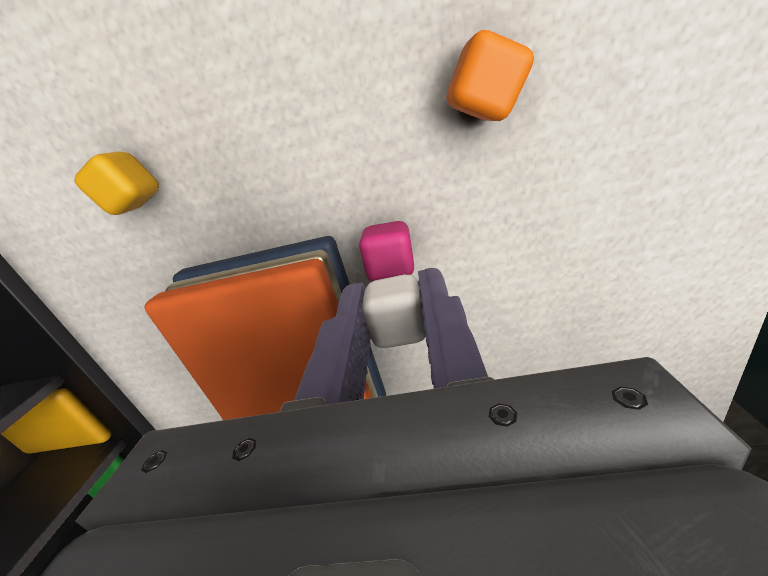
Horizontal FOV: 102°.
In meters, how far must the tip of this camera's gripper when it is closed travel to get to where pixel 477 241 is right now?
0.077

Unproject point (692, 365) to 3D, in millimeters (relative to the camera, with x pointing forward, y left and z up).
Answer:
(239, -236, -59)

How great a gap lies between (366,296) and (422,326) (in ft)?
0.089

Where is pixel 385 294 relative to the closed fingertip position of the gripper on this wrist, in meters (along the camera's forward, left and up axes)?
(-0.023, 0.005, 0.000)

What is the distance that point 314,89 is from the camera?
16.0 cm

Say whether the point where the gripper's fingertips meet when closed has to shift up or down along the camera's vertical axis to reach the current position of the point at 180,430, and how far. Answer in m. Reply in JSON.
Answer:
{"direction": "down", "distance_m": 0.030}

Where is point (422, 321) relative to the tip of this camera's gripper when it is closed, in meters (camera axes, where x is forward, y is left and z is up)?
(-0.021, -0.011, -0.011)

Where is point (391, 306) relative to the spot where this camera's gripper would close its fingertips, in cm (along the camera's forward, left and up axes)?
(-2.6, 0.2, -0.5)

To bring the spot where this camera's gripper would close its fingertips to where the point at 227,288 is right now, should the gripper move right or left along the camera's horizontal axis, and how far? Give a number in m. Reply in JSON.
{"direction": "left", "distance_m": 0.088}

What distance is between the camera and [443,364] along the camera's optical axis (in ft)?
0.286

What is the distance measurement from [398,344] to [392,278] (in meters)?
0.030

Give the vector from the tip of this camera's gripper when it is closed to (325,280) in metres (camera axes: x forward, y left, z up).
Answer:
(0.015, 0.037, 0.007)

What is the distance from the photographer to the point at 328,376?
0.094 meters

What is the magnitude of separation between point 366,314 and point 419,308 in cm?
2.2

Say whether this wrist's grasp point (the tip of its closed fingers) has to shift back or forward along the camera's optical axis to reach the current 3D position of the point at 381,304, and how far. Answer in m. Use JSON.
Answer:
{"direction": "back", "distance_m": 0.025}

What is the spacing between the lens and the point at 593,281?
0.681 feet

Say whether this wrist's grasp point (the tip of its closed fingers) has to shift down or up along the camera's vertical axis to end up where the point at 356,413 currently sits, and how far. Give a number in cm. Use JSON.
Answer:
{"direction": "down", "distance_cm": 2.3}

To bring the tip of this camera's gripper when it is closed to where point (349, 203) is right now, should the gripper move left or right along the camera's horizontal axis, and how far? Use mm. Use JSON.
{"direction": "left", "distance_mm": 26}

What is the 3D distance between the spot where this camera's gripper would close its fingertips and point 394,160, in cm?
7.8

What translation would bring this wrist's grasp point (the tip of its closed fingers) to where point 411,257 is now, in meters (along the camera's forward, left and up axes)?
(0.023, -0.010, 0.020)
